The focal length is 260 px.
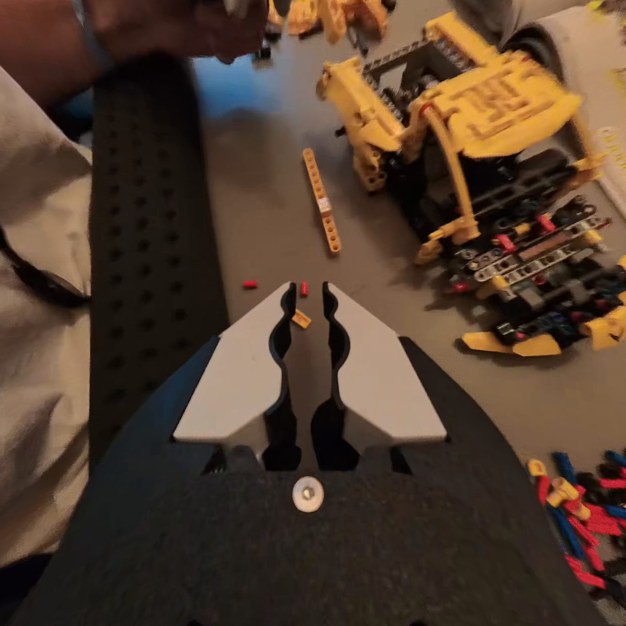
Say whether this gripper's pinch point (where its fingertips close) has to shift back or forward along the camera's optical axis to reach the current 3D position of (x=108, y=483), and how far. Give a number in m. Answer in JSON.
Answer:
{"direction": "back", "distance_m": 0.098}

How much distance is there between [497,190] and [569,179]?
0.150 feet

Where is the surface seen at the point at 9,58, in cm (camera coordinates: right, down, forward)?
(-27.1, -22.7, 23.4)

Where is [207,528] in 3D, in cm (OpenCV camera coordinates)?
(-1.8, 3.7, 4.5)

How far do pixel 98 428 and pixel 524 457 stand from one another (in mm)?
262

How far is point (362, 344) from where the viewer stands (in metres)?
0.091

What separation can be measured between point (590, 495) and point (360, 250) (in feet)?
0.649

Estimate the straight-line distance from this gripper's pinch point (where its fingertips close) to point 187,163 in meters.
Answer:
0.172

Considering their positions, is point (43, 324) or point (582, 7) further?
point (582, 7)

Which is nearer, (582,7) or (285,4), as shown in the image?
(285,4)

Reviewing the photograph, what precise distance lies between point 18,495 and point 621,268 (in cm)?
41.0

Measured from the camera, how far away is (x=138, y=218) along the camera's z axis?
210 mm

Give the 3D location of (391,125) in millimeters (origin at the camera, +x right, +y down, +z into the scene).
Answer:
(52, -125, 175)

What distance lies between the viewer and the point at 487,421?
0.066m

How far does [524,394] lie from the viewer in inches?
6.48

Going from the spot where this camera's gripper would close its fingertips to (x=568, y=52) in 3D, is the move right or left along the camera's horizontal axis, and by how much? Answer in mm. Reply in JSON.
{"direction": "right", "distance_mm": 192}

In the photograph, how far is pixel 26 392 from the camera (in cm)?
16.6

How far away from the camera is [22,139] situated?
0.632 feet

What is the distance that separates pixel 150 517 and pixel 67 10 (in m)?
0.394

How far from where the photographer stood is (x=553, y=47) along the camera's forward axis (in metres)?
0.208

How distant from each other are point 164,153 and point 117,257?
10.1 centimetres

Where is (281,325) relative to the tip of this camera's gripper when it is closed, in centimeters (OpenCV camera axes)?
(-1.1, 2.0, -5.1)

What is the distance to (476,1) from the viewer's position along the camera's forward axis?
25.1cm

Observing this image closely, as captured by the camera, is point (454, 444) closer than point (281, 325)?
Yes

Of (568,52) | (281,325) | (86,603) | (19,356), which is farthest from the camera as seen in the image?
(568,52)

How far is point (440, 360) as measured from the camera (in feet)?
0.577

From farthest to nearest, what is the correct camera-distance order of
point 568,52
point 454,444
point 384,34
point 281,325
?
1. point 384,34
2. point 568,52
3. point 281,325
4. point 454,444
